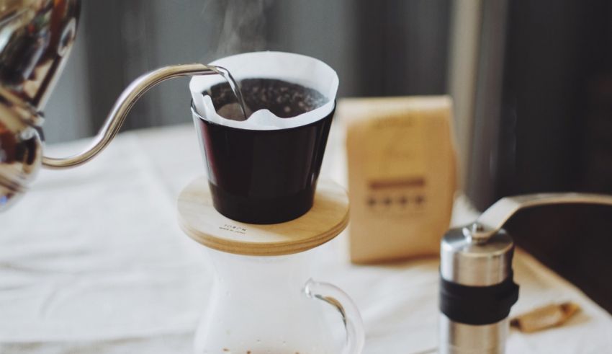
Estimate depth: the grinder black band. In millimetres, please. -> About 726 millimeters.
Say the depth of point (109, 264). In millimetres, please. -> Maybe 972 millimeters.
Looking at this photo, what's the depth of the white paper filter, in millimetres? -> About 738 millimeters from the camera.
